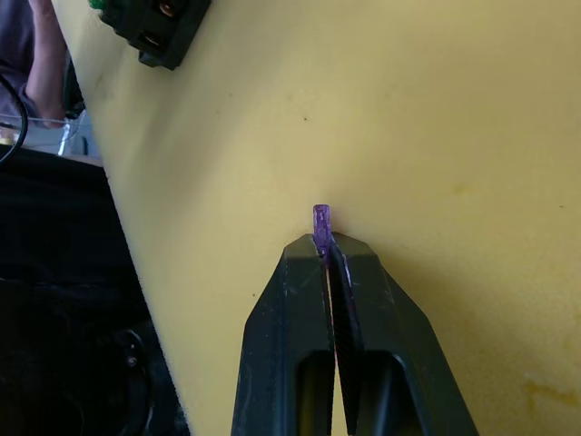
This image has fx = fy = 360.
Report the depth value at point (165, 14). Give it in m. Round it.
approx. 0.16m
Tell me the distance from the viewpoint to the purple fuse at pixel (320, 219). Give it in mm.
approx. 99mm
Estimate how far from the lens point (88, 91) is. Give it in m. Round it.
approx. 0.29m
